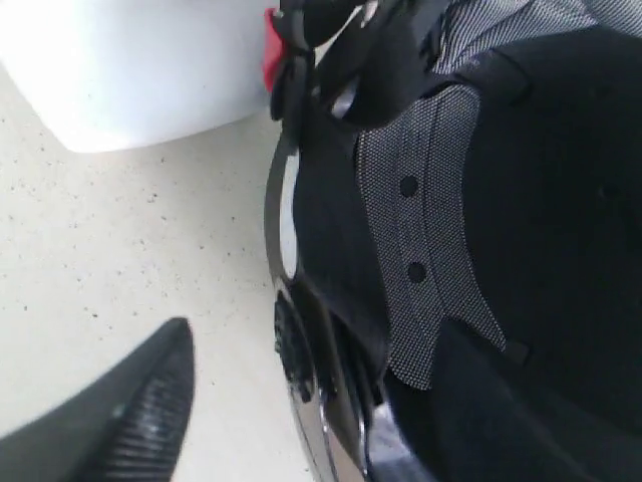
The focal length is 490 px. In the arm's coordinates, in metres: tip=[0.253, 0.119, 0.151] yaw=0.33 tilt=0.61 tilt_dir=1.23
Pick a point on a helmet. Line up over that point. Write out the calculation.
Helmet: pixel (453, 215)
Spot straight below the gripper: (191, 305)
Error right in the picture ≈ 0.142 m
Error up in the picture ≈ 0.055 m
Picture right, in the arm's axes = (cos(yaw), sin(yaw)) = (cos(0.33), sin(0.33)) = (0.946, 0.324)
Picture up, in the arm's axes = (-sin(yaw), cos(yaw)) = (-0.324, 0.946)
Move = error right × picture right + error up × picture up = 0.142 × (0.946, 0.324) + 0.055 × (-0.324, 0.946) = (0.117, 0.098) m
Target = tip + move = (0.253, 0.119) + (0.117, 0.098) = (0.370, 0.217) m
Length of the move = √(0.117² + 0.098²) = 0.153 m
Lined up before the move (within 0.02 m)? 0.153 ≥ 0.02, so no
